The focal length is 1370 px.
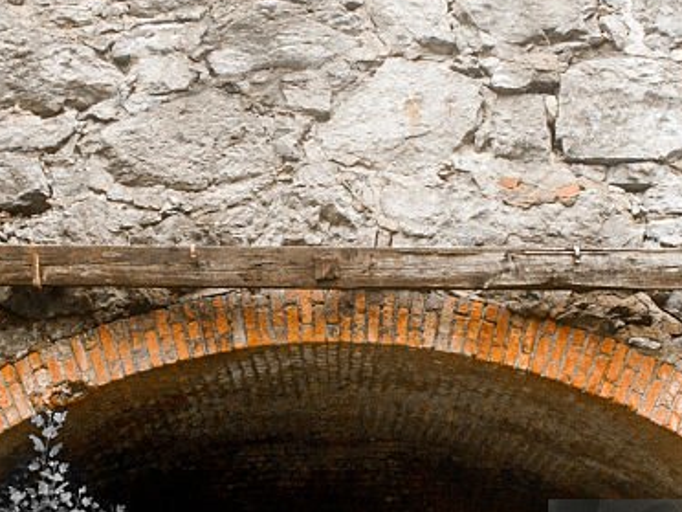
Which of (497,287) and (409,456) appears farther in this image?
(409,456)

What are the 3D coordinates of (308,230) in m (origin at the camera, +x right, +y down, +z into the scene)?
(-0.14, -0.11, 6.12)

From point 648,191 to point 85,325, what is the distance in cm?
256

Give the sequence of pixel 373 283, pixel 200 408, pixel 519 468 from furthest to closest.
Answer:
1. pixel 519 468
2. pixel 200 408
3. pixel 373 283

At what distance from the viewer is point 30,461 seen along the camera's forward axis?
6.02m

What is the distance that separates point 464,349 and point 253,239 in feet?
3.49

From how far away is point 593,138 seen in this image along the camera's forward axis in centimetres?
624

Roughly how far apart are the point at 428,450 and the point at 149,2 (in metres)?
3.19

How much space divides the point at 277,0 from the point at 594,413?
241 cm

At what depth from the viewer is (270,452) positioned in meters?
8.08

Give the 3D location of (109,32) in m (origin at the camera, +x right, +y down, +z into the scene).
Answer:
(-1.07, -1.03, 6.48)

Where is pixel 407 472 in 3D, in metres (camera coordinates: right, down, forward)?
(0.43, 1.39, 8.71)

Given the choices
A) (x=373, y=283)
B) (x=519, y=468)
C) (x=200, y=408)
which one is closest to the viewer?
(x=373, y=283)

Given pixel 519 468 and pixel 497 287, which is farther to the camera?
pixel 519 468

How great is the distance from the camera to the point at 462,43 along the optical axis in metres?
6.42

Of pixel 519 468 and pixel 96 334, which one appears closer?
pixel 96 334

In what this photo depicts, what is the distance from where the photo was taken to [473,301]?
5841 millimetres

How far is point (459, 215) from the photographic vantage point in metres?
6.13

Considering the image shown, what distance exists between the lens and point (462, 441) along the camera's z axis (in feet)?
25.2

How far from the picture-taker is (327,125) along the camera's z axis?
630cm

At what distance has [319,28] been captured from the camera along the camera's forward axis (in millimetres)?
6463

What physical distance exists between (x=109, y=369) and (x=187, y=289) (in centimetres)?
48

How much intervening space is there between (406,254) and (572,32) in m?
1.51
